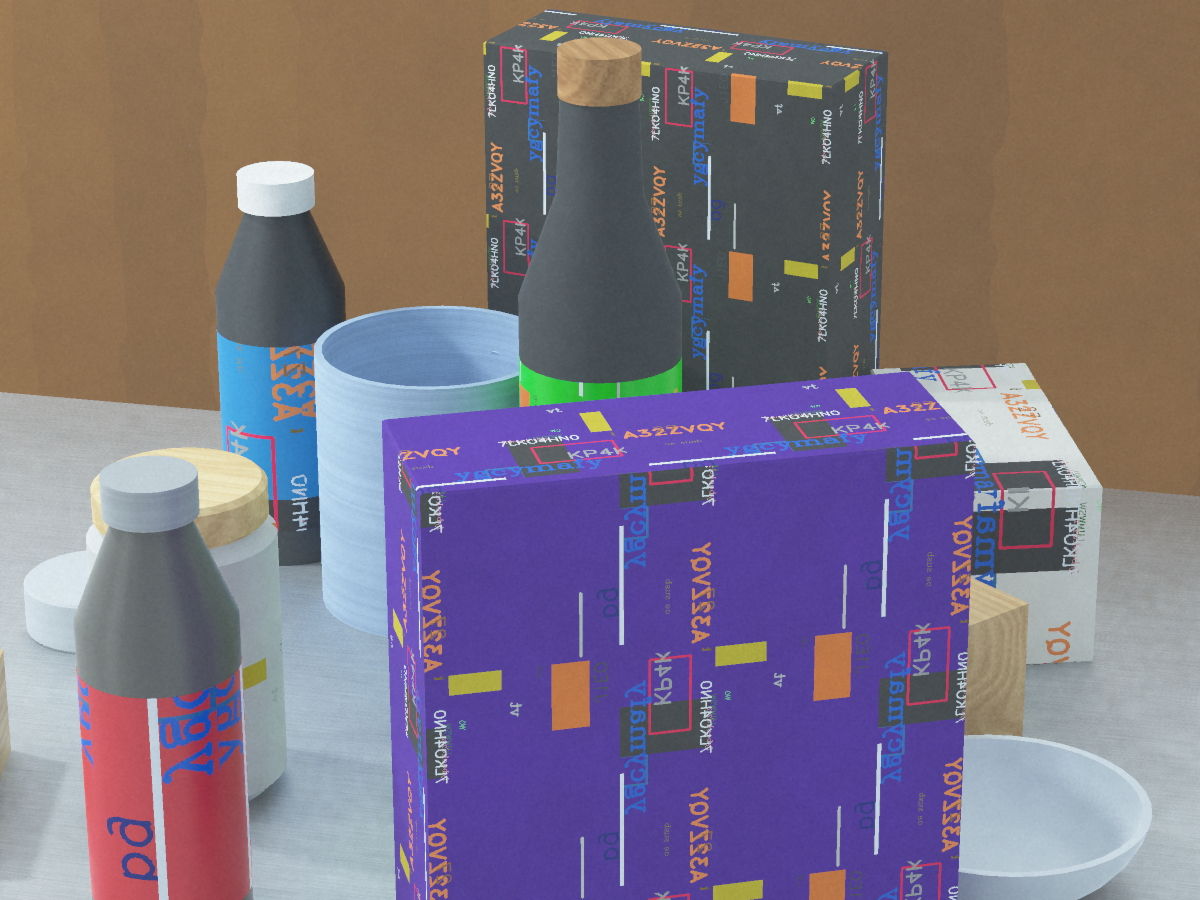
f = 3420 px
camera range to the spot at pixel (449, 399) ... 1.26m.
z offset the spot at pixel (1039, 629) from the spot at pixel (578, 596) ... 0.31m.
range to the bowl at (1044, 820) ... 1.15m.
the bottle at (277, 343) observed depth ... 1.33m.
